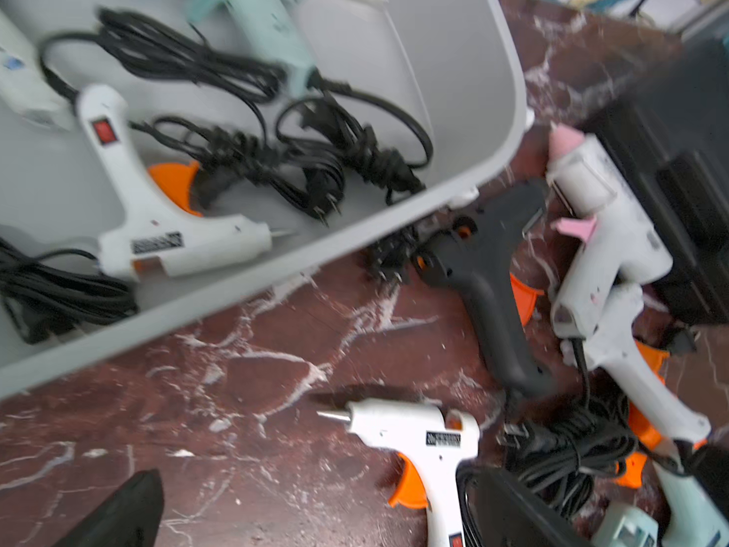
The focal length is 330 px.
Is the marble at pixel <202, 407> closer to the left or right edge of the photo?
Left
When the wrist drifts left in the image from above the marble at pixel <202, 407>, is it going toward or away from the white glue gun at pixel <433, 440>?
Away from
